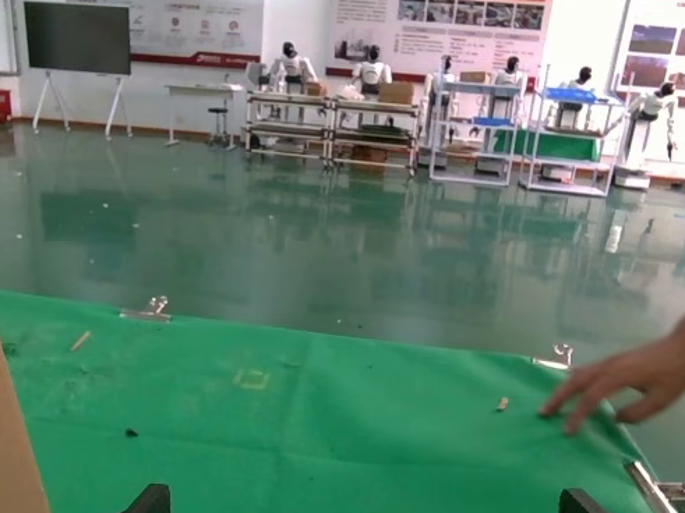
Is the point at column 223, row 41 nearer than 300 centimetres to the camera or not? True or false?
False

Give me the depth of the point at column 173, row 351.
Approx. 69.4 centimetres

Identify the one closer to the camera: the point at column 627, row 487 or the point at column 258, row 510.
The point at column 258, row 510

